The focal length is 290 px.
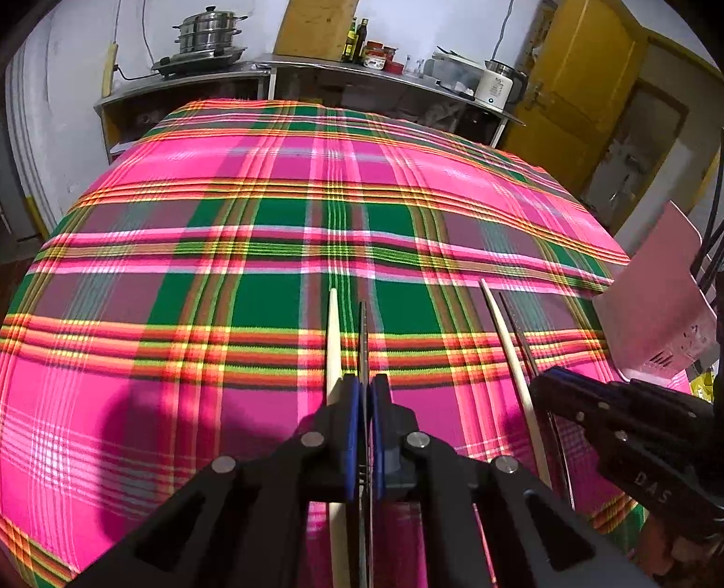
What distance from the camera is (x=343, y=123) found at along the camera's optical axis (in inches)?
13.74

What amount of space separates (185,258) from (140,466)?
0.117 metres

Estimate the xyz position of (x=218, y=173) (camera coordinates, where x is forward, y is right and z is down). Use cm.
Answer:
(20.8, -12.1, -10.4)

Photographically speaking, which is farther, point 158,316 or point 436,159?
point 436,159

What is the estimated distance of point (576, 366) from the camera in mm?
159

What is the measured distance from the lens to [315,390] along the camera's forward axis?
0.119 m

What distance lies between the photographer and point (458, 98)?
911mm

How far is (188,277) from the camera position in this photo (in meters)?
0.140

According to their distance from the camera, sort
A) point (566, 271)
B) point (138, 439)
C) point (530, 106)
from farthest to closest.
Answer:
point (530, 106) > point (566, 271) > point (138, 439)

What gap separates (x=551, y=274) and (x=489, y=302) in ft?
0.339

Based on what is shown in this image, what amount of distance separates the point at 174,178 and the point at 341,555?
281 millimetres

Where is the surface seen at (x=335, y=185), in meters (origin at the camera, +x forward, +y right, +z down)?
(0.222, -0.021, -0.088)

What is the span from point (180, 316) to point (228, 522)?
0.352 feet

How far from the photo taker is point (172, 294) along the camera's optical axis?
5.13 inches

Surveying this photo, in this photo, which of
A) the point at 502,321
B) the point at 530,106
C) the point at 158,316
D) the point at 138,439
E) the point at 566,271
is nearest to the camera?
the point at 138,439

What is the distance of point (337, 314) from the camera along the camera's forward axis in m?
0.146

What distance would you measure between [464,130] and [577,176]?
0.889 meters

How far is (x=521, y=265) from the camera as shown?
215 millimetres

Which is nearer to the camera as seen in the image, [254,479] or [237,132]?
[254,479]

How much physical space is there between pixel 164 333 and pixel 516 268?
9.64 inches

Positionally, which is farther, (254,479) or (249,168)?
(249,168)

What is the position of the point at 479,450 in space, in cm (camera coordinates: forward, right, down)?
(11.4, 5.6, 7.4)

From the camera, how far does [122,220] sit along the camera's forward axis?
0.155 m
